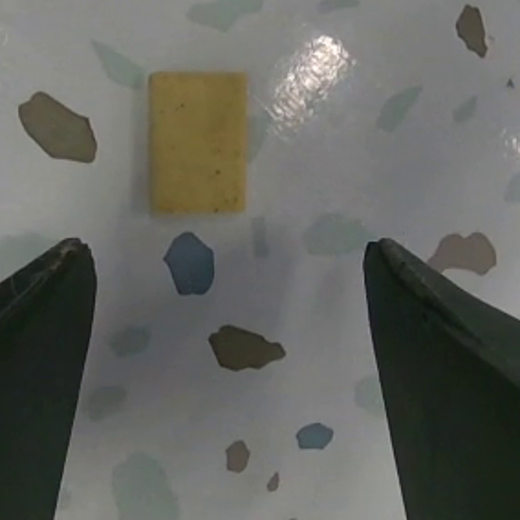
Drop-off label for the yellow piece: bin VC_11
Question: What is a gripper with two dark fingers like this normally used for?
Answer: It is normally used for grasping and picking up objects.

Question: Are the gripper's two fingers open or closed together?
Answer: The gripper's two fingers are open, with a wide gap between them.

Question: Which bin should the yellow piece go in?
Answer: The yellow piece should go in bin VC_11.

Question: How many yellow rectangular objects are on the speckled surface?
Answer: There is one yellow rectangular object on the surface.

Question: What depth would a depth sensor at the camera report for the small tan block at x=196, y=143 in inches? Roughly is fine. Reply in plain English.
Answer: By my estimate, the small tan block at x=196, y=143 is 6 inches from the camera.

